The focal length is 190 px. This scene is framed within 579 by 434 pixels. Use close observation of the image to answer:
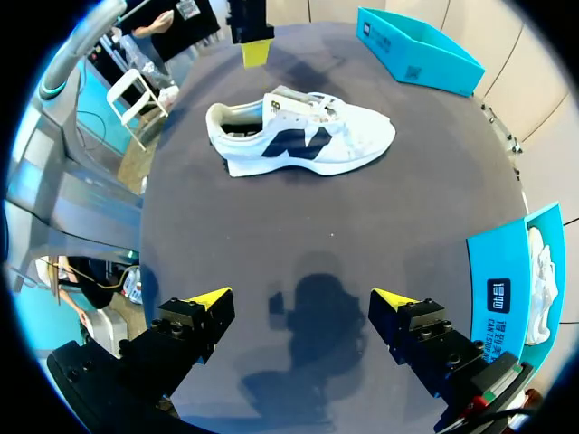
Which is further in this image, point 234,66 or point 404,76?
point 234,66

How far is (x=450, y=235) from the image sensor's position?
25.3cm

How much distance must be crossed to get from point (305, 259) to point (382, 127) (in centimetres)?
23.3

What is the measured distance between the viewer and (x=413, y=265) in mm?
251

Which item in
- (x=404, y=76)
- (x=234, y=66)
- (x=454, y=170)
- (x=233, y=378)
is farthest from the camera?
(x=234, y=66)

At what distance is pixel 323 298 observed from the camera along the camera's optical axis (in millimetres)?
253

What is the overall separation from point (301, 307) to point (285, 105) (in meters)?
0.28

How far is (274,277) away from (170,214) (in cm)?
24.0

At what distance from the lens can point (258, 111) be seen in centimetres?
25.1

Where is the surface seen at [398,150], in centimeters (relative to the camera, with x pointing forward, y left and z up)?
(29.7, -17.5, 13.1)

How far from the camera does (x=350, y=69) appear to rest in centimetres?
36.6

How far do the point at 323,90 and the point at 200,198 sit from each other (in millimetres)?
341

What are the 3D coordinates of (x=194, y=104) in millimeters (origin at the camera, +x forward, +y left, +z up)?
(385, 295, 323)

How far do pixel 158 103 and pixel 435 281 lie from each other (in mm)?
2369

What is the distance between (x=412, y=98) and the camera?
329 mm

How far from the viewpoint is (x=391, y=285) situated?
9.76 inches

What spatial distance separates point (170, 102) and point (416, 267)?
8.555 ft

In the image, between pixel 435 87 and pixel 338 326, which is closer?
pixel 338 326

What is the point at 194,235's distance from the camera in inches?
11.52

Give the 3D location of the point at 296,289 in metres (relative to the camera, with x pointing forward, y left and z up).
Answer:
(0.260, 0.008, -0.096)

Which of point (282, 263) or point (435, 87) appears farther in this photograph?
point (435, 87)

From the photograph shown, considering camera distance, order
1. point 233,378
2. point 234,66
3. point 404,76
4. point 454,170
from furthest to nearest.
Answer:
1. point 234,66
2. point 404,76
3. point 454,170
4. point 233,378

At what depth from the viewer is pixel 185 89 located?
0.42 meters
